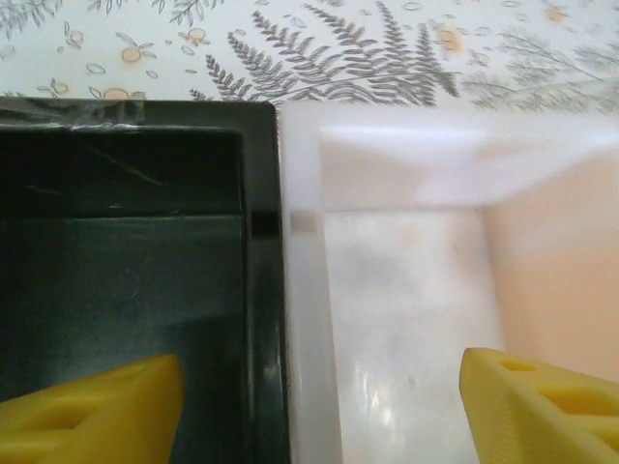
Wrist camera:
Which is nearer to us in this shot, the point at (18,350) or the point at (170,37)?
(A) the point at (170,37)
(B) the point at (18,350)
B
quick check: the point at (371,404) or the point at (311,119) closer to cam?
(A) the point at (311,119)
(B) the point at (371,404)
A
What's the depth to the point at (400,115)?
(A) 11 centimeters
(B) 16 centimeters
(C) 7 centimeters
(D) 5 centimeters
A
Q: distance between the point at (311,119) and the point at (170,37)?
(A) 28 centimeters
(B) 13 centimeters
B
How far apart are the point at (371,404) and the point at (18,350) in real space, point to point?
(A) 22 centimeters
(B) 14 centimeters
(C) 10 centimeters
B
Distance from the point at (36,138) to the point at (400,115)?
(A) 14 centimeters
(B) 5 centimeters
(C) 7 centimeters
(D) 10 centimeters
D
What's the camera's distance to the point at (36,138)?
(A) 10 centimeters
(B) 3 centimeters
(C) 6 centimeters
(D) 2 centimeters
A
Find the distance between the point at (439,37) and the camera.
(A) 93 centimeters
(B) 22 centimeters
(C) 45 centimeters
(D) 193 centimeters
B
